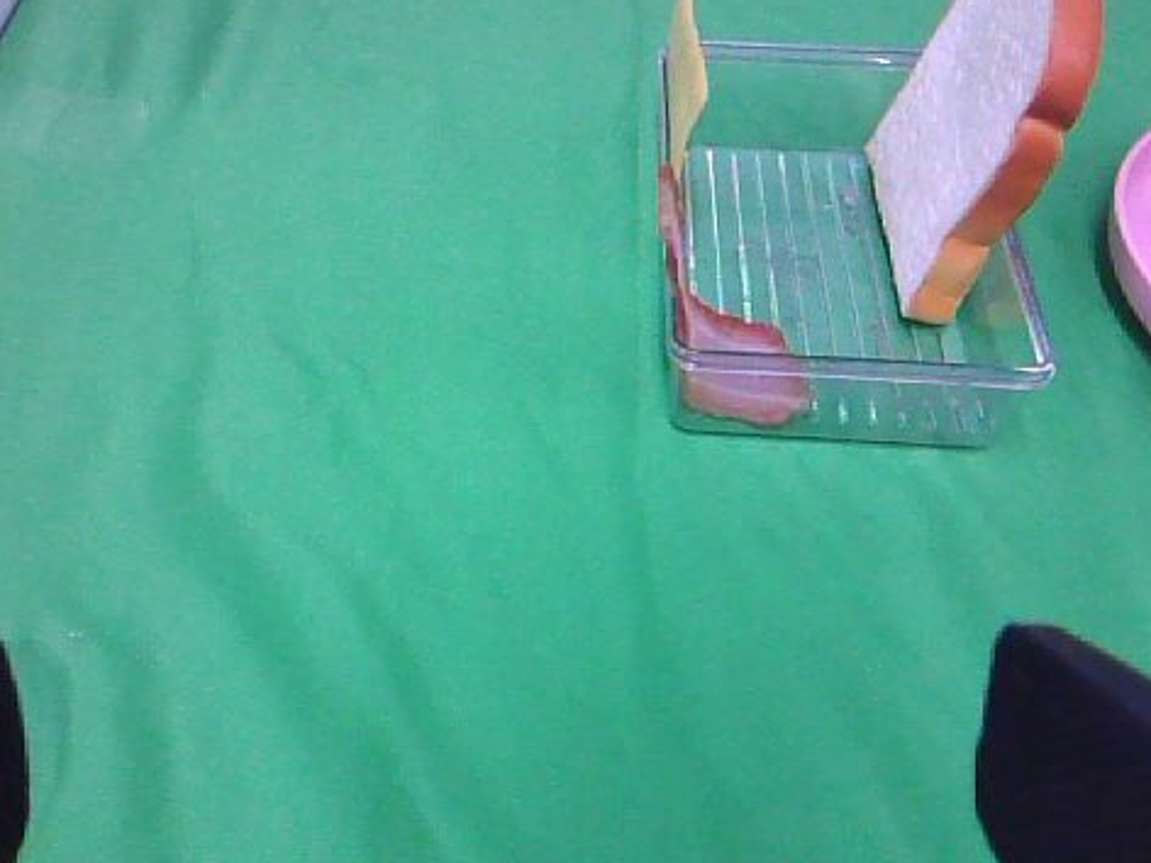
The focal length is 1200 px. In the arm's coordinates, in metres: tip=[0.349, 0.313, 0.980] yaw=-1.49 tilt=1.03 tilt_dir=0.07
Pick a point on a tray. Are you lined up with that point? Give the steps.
Tray: pixel (862, 391)
Spot straight below the gripper: below the picture
Error right in the picture ≈ 0.145 m
Error up in the picture ≈ 0.232 m
Picture right, in the arm's axes = (cos(yaw), sin(yaw)) = (cos(-1.49), sin(-1.49)) = (0.081, -0.997)
Picture up, in the arm's axes = (-sin(yaw), cos(yaw)) = (0.997, 0.081)
Move = error right * picture right + error up * picture up = 0.145 * (0.081, -0.997) + 0.232 * (0.997, 0.081) = (0.243, -0.126) m
Goal = tip + move = (0.349, 0.313) + (0.243, -0.126) = (0.592, 0.187) m
Length of the move = sqrt(0.243^2 + (-0.126)^2) = 0.274 m
Lined up (within 0.02 m)? 0.274 >= 0.02, so no
